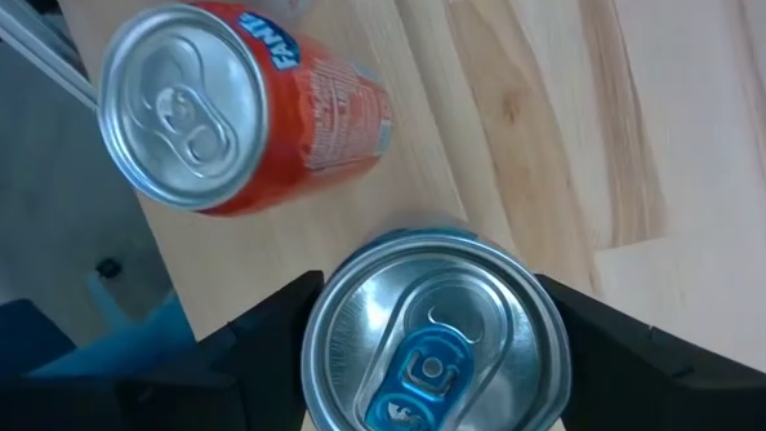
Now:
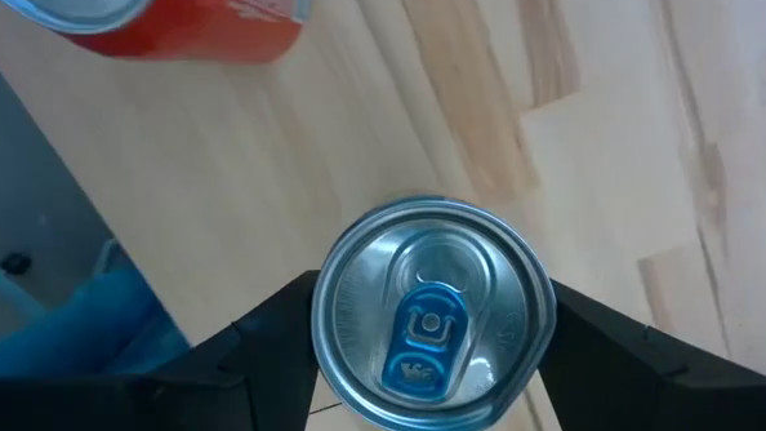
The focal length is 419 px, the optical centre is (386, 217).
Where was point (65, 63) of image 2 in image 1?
hidden
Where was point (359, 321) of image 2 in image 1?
moved
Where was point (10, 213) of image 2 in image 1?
[114, 224]
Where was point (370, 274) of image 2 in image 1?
moved
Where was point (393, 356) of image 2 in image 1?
moved
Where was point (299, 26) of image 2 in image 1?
[379, 156]
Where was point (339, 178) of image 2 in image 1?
hidden
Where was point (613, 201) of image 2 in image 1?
hidden
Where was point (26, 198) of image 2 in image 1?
[129, 213]
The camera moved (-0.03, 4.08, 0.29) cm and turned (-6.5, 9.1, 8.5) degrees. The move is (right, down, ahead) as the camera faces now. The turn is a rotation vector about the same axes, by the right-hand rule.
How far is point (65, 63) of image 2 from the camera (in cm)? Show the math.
Match in image 1: hidden, so can't triangulate
Depth ≈ 22.9 cm
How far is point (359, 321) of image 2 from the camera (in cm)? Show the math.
Match in image 1: it moved, so can't triangulate
Depth ≈ 9.0 cm
